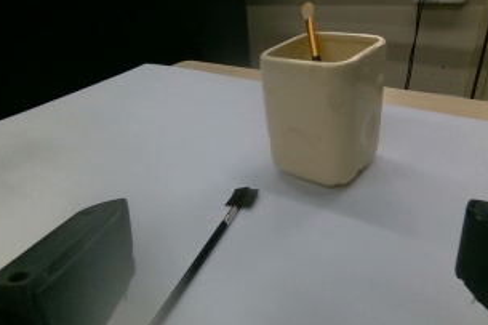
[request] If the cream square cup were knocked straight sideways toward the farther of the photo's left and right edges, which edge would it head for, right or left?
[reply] left
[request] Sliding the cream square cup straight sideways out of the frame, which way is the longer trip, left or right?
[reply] left
